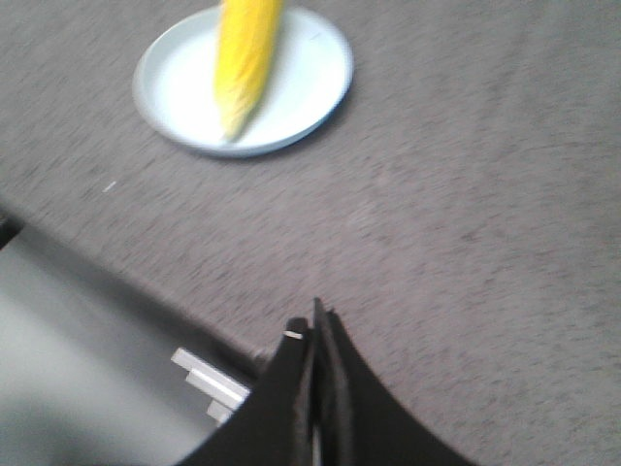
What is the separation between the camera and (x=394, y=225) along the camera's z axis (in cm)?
35.6

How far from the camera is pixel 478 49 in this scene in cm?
46.9

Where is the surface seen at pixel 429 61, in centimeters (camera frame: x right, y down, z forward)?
(11.7, -15.3, 46.0)

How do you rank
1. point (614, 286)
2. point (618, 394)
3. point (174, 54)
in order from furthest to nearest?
1. point (174, 54)
2. point (614, 286)
3. point (618, 394)

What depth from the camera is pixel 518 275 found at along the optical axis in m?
0.333

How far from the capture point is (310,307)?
31.9cm

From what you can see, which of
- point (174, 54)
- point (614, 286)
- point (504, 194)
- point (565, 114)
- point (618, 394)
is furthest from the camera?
point (174, 54)

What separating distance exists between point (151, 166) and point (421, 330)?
0.242m

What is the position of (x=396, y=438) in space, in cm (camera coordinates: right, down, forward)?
(1.2, 3.0, 6.6)

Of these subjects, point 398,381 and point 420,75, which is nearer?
point 398,381

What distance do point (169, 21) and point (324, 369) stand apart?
485 millimetres

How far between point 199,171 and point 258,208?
61mm

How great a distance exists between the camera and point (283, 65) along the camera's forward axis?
450 mm

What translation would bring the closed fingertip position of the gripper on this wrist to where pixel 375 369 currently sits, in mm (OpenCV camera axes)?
(39, 59, 181)

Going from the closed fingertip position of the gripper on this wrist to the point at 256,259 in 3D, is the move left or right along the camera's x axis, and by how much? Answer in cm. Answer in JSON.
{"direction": "left", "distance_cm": 3.9}

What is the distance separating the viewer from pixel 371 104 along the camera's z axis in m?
0.427

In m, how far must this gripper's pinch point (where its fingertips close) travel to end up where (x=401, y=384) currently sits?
0.195

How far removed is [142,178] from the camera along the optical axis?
1.248 ft

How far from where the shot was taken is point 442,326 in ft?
1.024

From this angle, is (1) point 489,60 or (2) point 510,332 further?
(1) point 489,60

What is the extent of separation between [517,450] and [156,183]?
30.5 centimetres

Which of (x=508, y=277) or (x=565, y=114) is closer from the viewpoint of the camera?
(x=508, y=277)

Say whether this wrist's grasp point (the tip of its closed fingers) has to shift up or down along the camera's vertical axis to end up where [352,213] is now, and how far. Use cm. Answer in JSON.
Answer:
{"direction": "up", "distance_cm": 3.8}

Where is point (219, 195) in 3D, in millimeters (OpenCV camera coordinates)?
(-68, -20, 371)

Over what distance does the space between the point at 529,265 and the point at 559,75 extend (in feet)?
0.706

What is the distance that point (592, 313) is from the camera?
0.318 meters

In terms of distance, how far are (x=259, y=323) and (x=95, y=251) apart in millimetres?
131
